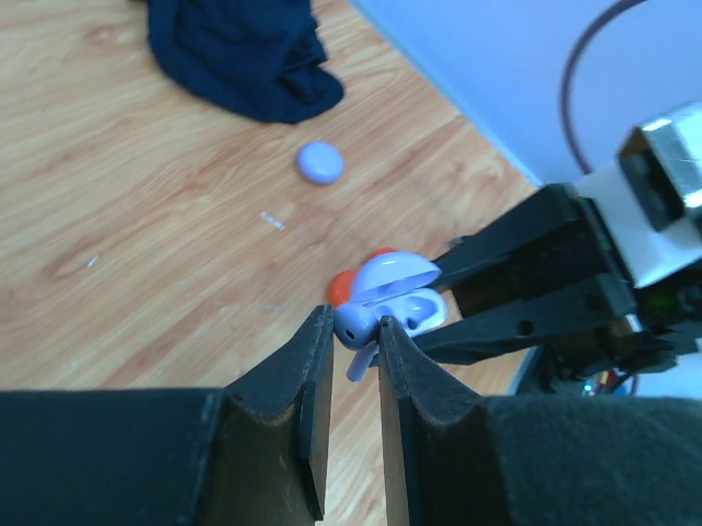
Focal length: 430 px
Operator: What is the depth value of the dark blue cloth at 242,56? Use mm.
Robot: 421
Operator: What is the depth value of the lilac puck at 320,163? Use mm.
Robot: 451
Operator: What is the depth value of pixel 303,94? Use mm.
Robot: 481
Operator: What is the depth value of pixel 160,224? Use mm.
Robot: 368
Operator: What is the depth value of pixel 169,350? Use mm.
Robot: 327
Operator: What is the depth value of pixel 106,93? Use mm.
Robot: 401
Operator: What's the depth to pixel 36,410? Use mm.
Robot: 33
